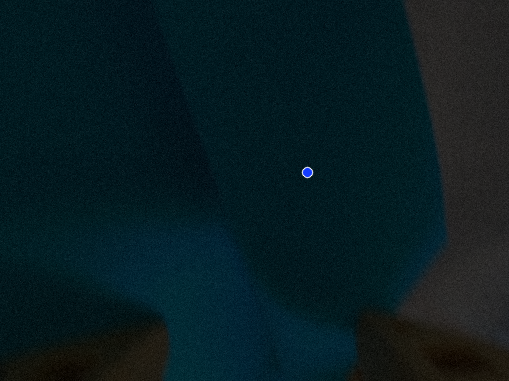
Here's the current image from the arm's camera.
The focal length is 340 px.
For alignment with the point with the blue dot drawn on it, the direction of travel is right.
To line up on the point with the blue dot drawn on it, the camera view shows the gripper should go up.
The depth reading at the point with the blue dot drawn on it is 0.076 m.
